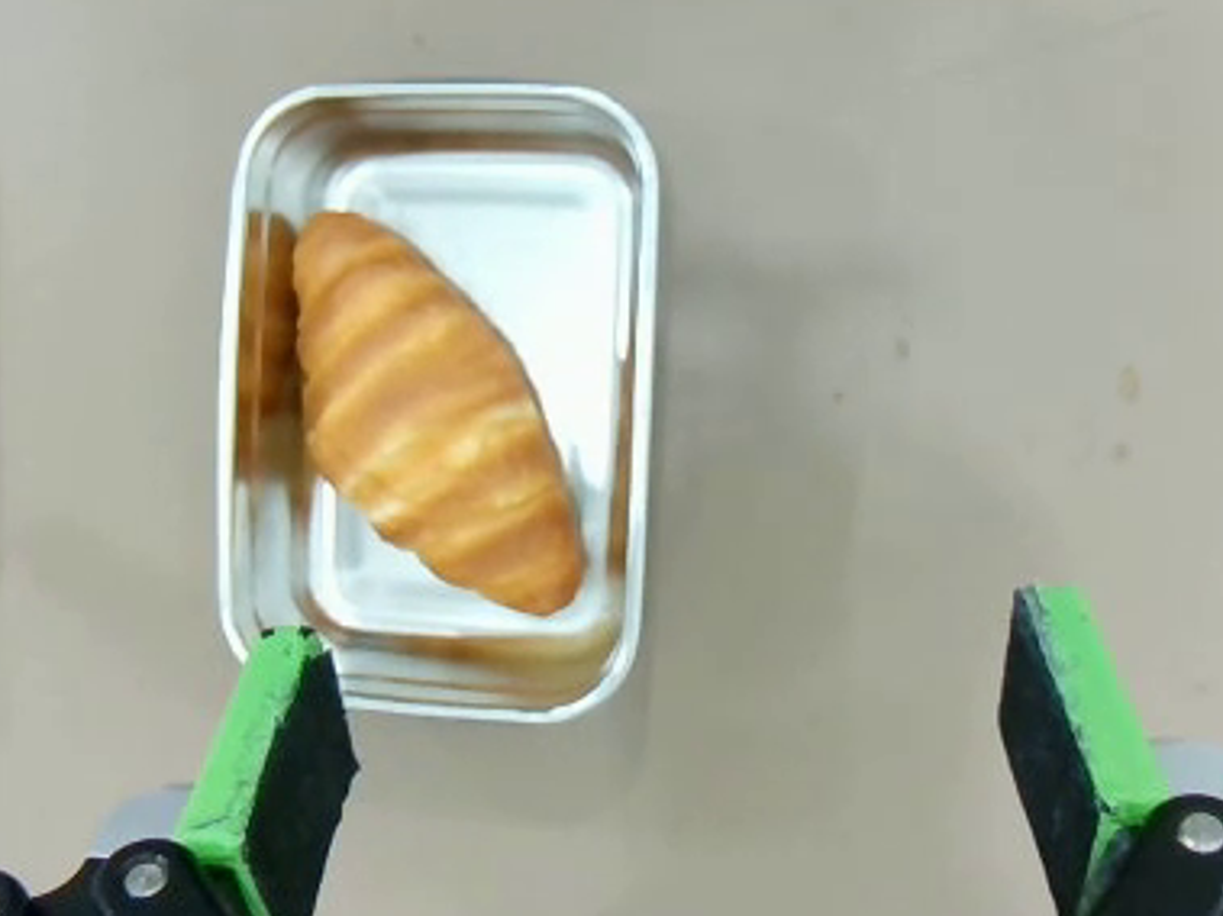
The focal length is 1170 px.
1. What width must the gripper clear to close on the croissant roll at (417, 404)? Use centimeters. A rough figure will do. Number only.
7
